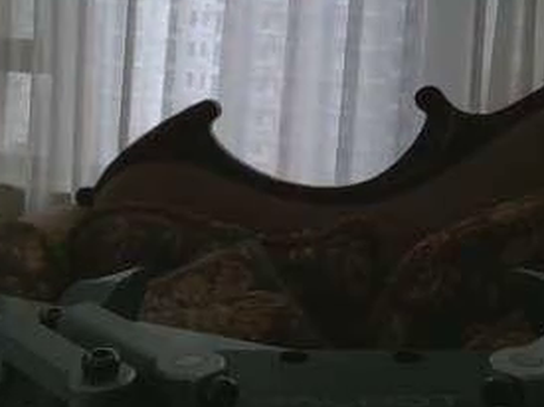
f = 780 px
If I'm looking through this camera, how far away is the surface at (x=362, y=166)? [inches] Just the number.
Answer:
91.7
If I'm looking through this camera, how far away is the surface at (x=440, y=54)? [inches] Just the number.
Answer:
87.3
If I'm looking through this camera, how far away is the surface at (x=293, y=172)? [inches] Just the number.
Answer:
94.8
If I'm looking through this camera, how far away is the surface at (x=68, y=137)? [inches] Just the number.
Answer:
104.6
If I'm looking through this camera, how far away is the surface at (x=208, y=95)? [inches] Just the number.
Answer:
96.5
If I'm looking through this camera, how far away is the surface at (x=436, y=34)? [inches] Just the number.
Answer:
87.1
